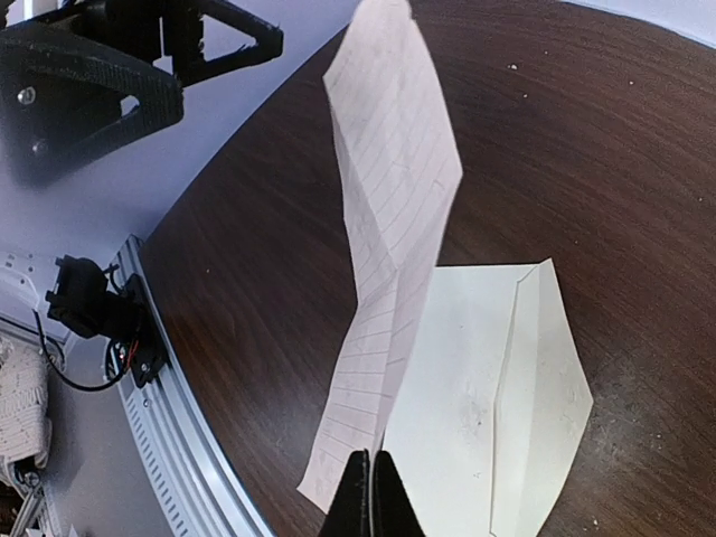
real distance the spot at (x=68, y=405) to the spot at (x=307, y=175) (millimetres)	590
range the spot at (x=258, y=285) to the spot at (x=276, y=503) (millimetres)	227
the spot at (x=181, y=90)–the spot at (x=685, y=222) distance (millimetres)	346
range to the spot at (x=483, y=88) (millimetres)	383
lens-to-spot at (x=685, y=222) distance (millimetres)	231
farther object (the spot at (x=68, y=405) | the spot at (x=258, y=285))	spot at (x=68, y=405)
